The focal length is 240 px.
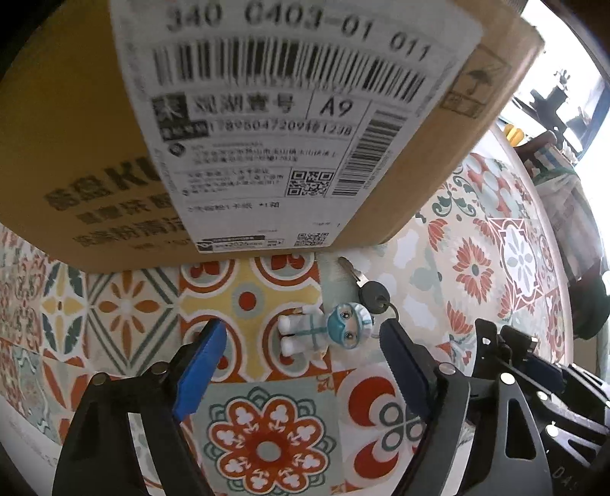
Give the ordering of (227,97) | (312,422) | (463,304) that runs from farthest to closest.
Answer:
(463,304), (312,422), (227,97)

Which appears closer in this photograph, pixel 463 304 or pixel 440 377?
pixel 440 377

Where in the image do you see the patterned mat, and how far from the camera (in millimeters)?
[267, 439], 108 millimeters

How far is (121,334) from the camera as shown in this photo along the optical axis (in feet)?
0.387

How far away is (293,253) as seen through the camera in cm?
14.0

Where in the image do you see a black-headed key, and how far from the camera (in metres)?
(376, 296), 0.136 metres

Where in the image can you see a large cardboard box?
[95,134]

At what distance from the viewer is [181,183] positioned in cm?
6.2

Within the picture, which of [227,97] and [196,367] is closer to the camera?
[227,97]

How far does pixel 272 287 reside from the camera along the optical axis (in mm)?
139

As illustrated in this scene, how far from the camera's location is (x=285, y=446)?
0.353ft

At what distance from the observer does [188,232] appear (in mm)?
92

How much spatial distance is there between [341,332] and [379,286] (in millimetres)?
47

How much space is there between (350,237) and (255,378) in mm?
96

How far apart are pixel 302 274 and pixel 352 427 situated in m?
0.103

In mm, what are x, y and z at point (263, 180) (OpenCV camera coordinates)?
(-12, -24, 68)

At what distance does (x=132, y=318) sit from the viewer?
122 millimetres

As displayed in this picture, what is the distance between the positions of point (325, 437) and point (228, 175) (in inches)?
5.71

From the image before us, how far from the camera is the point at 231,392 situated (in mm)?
117

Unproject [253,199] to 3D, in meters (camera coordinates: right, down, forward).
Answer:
(-0.017, -0.021, 0.078)
